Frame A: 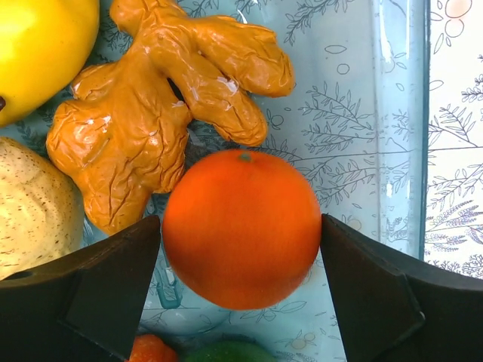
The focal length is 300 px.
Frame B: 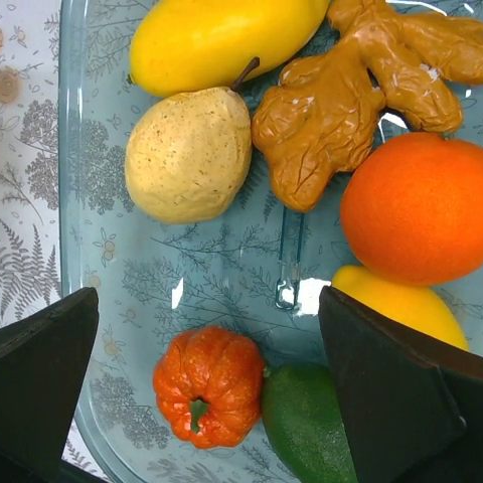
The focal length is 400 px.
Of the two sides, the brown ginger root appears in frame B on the right.
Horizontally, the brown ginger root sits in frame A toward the left.
